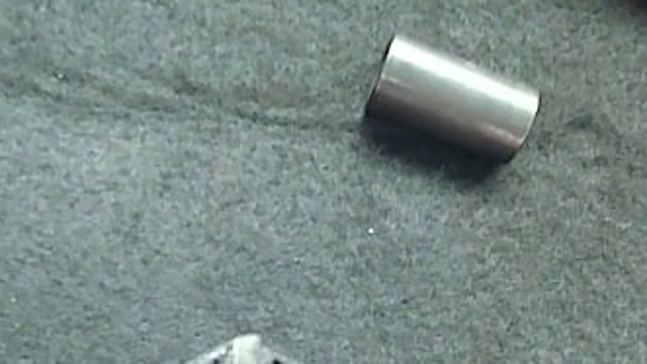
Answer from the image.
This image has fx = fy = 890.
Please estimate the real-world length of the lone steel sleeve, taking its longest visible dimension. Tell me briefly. Around 3.3 cm long.
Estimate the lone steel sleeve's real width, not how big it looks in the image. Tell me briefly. Roughly 1.7 cm.
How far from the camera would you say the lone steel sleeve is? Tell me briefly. Somewhere near 18.1 cm.
